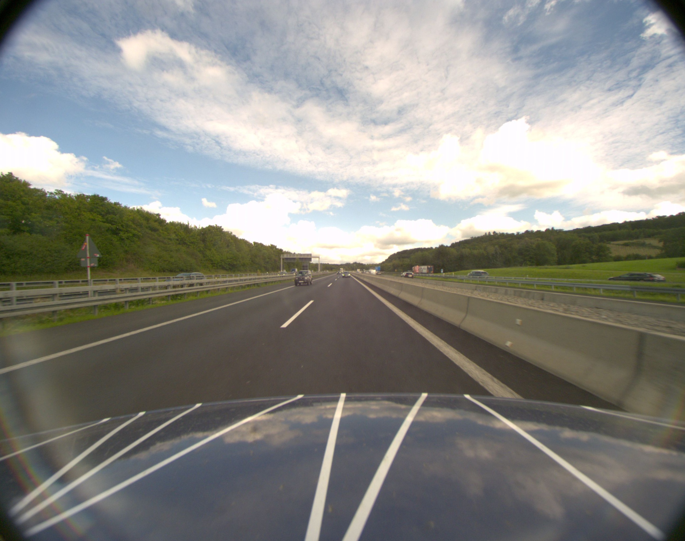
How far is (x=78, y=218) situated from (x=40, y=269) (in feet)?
34.2

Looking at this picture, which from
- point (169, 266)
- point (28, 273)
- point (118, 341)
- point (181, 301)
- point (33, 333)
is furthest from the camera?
point (169, 266)

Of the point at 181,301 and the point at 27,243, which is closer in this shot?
the point at 181,301

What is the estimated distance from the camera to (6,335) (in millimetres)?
6935

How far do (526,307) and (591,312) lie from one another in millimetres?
1279

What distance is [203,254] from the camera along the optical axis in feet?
182

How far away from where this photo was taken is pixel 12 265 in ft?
71.8

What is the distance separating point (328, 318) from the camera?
27.4 ft

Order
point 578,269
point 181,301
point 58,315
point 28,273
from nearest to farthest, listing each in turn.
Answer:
point 58,315 → point 181,301 → point 28,273 → point 578,269

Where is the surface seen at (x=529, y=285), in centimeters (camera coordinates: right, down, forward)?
(2136, 140, 2768)

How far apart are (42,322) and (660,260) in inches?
3805

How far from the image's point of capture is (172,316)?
31.5 ft

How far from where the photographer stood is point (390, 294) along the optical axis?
15.1 m

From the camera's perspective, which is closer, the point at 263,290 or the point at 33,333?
the point at 33,333

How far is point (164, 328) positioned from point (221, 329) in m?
1.89

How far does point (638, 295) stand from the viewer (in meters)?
17.4

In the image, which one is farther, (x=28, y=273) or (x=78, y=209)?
(x=78, y=209)

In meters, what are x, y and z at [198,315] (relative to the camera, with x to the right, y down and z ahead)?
(-5.91, 1.70, 9.82)

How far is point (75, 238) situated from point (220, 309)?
3181 cm

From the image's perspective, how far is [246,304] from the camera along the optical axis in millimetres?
12540

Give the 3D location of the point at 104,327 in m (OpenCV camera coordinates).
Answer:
(-7.72, 1.76, 7.75)

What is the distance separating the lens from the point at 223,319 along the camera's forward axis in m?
8.68

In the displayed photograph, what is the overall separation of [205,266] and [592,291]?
59098 mm
